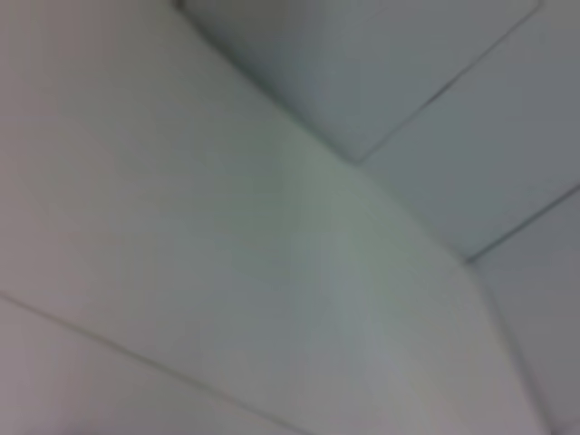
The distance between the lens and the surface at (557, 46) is 35.0 inches.
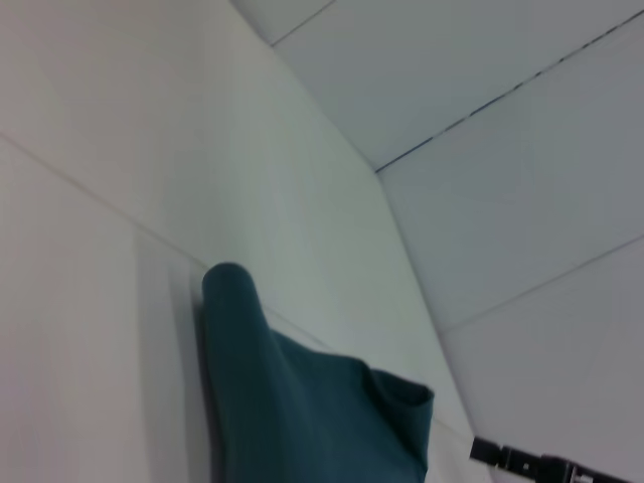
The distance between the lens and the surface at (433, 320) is 42.5 inches.
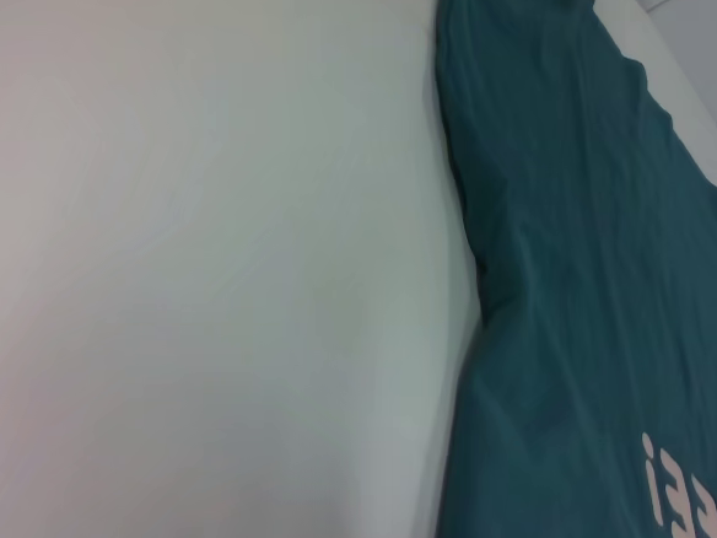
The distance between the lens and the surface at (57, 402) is 5.8 inches.
